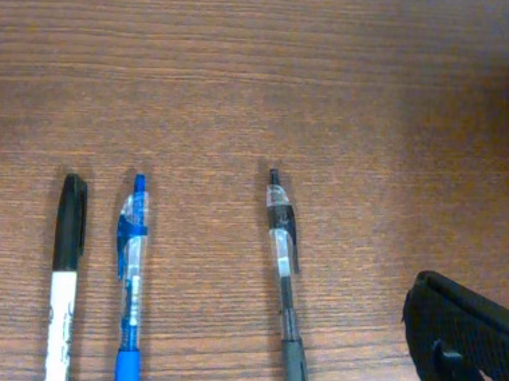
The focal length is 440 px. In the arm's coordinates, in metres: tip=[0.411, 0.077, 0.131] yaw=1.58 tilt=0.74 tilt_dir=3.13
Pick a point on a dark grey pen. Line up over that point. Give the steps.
Dark grey pen: pixel (280, 214)
Spot straight below the gripper: (196, 282)
Gap right in the picture: about 0.044 m
Gap up in the picture: about 0.036 m
Picture right, in the arm's axes = (cos(yaw), sin(yaw)) = (cos(1.58), sin(1.58)) = (-0.009, 1.000)
Picture up, in the arm's axes = (-sin(yaw), cos(yaw)) = (-1.000, -0.009)
Move = gap right * picture right + gap up * picture up = 0.044 * (-0.009, 1.000) + 0.036 * (-1.000, -0.009) = (-0.036, 0.044) m
Target = tip + move = (0.411, 0.077) + (-0.036, 0.044) = (0.375, 0.121) m
Distance to move = sqrt((-0.036)^2 + 0.044^2) = 0.057 m
Lined up to begin with (within 0.02 m)? 0.057 >= 0.02, so no
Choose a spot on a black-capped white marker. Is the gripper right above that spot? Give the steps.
Black-capped white marker: pixel (73, 198)
Spot straight below the gripper: (196, 282)
Gap right in the picture: about -0.066 m
Gap up in the picture: about 0.042 m
Picture right, in the arm's axes = (cos(yaw), sin(yaw)) = (cos(1.58), sin(1.58)) = (-0.009, 1.000)
Picture up, in the arm's axes = (-sin(yaw), cos(yaw)) = (-1.000, -0.009)
Move = gap right * picture right + gap up * picture up = -0.066 * (-0.009, 1.000) + 0.042 * (-1.000, -0.009) = (-0.041, -0.066) m
Target = tip + move = (0.411, 0.077) + (-0.041, -0.066) = (0.370, 0.011) m
Distance to move = sqrt((-0.041)^2 + (-0.066)^2) = 0.078 m
Lined up (within 0.02 m)? 0.078 >= 0.02, so no
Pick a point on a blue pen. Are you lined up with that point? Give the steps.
Blue pen: pixel (131, 230)
Spot straight below the gripper: (196, 282)
Gap right in the picture: about -0.034 m
Gap up in the picture: about 0.025 m
Picture right, in the arm's axes = (cos(yaw), sin(yaw)) = (cos(1.58), sin(1.58)) = (-0.009, 1.000)
Picture up, in the arm's axes = (-sin(yaw), cos(yaw)) = (-1.000, -0.009)
Move = gap right * picture right + gap up * picture up = -0.034 * (-0.009, 1.000) + 0.025 * (-1.000, -0.009) = (-0.025, -0.034) m
Target = tip + move = (0.411, 0.077) + (-0.025, -0.034) = (0.386, 0.043) m
Distance to move = sqrt((-0.025)^2 + (-0.034)^2) = 0.042 m
Lined up (within 0.02 m)? 0.042 >= 0.02, so no
